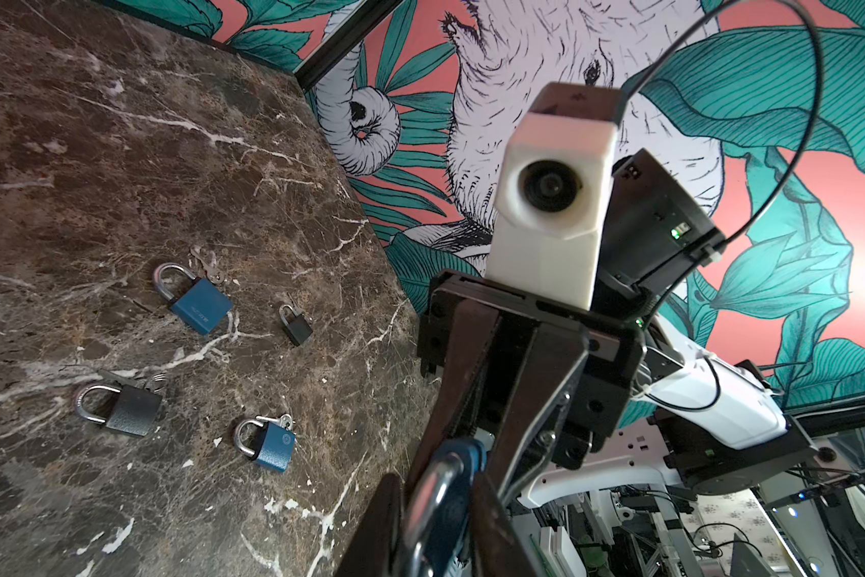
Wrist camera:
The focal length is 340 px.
[request] With the origin at the grey padlock at pixel (121, 410) and x increasing to the right in the image, is the smaller blue padlock at pixel (267, 446)'s x coordinate positive or negative?
[reply] Positive.
[request] In a mirror-image copy of this photo, is the smaller blue padlock at pixel (267, 446) to the left or right of the grey padlock at pixel (121, 410)?
[reply] Left.
[request] Picture a shutter sliding down over the image from the top. Which gets covered first: the small black padlock at pixel (296, 327) or the smaller blue padlock at pixel (267, 446)?
[reply] The small black padlock.
[request] If we cropped this photo down to only its left half, would the small black padlock at pixel (296, 327) still be in it?
[reply] Yes.
[request] Does the left half of the photo contain less or more of the larger blue padlock at pixel (200, 312) than the right half?
[reply] More.
[request] If the gripper traveled in a straight line from the camera to each object, which trip would be shorter, the grey padlock at pixel (121, 410) or the small black padlock at pixel (296, 327)?
[reply] The grey padlock.
